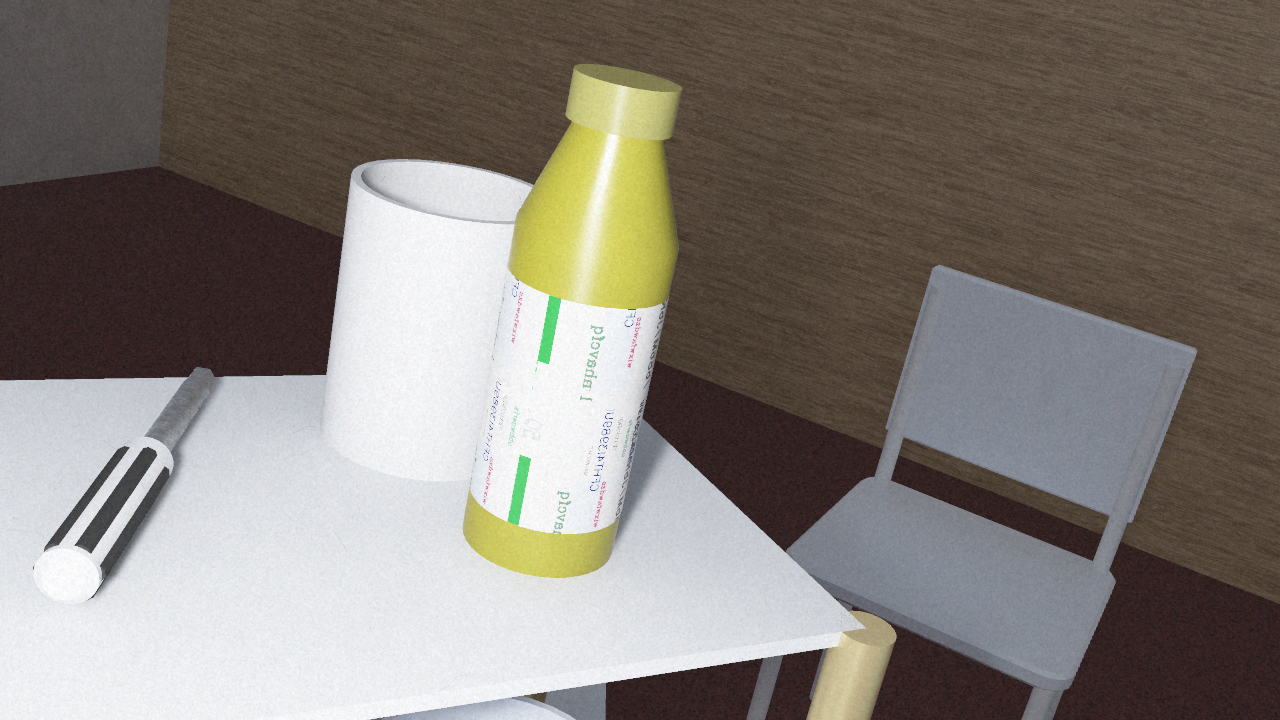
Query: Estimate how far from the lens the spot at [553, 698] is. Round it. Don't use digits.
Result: one hundred centimetres
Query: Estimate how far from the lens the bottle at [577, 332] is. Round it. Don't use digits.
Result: thirty-five centimetres
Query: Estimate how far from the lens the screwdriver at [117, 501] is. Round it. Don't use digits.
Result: thirty-four centimetres
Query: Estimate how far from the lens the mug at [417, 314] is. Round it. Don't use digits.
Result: forty centimetres
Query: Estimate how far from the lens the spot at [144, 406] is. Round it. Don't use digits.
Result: forty-three centimetres
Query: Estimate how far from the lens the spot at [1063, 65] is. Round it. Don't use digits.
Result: three hundred fifteen centimetres
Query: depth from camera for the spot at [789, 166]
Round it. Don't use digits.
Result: three hundred fifty-four centimetres
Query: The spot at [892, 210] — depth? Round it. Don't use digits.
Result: three hundred forty-three centimetres
